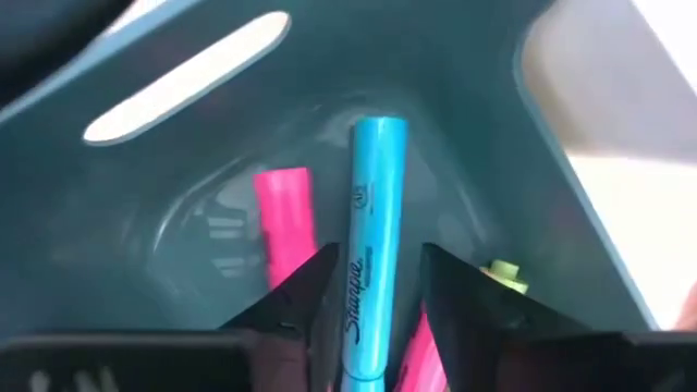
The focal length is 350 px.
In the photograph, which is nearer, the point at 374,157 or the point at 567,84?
the point at 374,157

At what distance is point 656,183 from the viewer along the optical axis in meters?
0.154

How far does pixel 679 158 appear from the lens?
0.154 m

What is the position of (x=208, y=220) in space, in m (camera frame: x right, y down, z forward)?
(-0.052, 0.008, 0.130)

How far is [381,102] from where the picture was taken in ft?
0.441

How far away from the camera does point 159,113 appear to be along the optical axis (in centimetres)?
11.6

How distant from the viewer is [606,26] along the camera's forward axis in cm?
14.4

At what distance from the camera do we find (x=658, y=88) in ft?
0.491

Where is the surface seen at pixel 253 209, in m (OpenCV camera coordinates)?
(-0.036, 0.004, 0.130)

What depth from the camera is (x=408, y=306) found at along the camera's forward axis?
0.144 m

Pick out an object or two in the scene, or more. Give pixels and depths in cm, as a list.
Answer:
- blue marker [370, 250]: 12.9 cm
- pink marker [285, 222]: 12.7 cm

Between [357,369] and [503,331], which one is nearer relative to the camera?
[503,331]

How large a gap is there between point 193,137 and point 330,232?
0.198ft

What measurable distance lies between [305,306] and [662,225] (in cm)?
17.3

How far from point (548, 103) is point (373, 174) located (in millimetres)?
82

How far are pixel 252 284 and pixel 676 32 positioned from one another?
20.4cm

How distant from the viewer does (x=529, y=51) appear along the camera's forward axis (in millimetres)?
141
